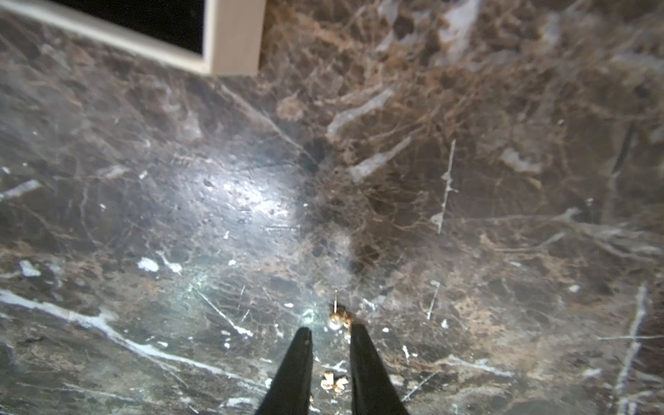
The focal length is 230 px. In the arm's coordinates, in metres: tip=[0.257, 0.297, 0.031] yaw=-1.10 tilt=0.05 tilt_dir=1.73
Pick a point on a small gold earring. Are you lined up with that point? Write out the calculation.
Small gold earring: at (338, 318)
Going straight down, the gripper lands at: (334, 299)
Gap right in the image: about 0.002 m
Gap up in the image: about -0.012 m
Image right, in the arm's axes = (cos(yaw), sin(yaw)) = (cos(-1.10), sin(-1.10)) = (0.454, -0.891)
Image up, in the arm's axes = (-sin(yaw), cos(yaw)) = (0.891, 0.454)
Move = gap right * image right + gap up * image up = 0.002 * (0.454, -0.891) + (-0.012) * (0.891, 0.454) = (-0.010, -0.007) m
Goal = tip + move = (0.257, 0.297) + (-0.010, -0.007) = (0.247, 0.290) m
Distance to move = sqrt((-0.010)^2 + (-0.007)^2) = 0.012 m
Lined up (within 0.02 m)? 0.012 < 0.02, so yes
